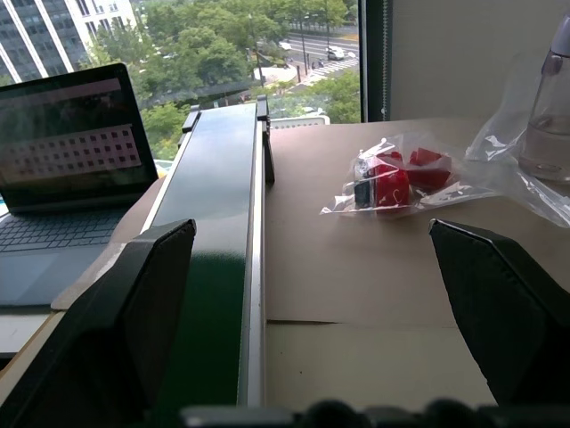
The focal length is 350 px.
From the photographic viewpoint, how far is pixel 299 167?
0.464 m

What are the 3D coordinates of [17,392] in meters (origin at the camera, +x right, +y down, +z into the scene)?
(-0.040, 0.027, 0.052)

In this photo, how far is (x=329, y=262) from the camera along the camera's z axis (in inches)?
11.39

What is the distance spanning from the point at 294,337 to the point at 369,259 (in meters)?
0.096

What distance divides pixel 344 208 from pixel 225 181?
123mm

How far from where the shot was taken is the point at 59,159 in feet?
1.980

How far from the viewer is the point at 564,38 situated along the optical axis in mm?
307

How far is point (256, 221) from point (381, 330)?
0.379 ft

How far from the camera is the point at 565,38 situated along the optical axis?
1.005 ft

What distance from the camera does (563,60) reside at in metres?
0.313

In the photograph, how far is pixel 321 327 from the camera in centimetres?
23.2

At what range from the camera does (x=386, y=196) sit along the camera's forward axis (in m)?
0.346

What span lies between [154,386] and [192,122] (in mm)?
435

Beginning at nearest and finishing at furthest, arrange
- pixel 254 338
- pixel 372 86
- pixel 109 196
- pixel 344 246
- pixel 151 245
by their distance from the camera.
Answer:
pixel 151 245, pixel 254 338, pixel 344 246, pixel 109 196, pixel 372 86

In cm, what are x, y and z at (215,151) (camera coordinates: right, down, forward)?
(-7.7, -7.1, 38.8)

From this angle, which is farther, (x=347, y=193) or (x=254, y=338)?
(x=347, y=193)

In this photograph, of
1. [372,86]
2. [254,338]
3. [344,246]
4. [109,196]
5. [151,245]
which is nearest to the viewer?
[151,245]

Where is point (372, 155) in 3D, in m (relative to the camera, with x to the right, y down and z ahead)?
(0.096, -0.065, 0.379)

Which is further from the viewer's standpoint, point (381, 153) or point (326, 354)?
point (381, 153)

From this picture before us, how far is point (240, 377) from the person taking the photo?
0.538 feet

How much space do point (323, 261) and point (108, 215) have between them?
0.453 meters

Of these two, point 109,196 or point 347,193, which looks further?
point 109,196

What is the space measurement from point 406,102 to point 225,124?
470 mm
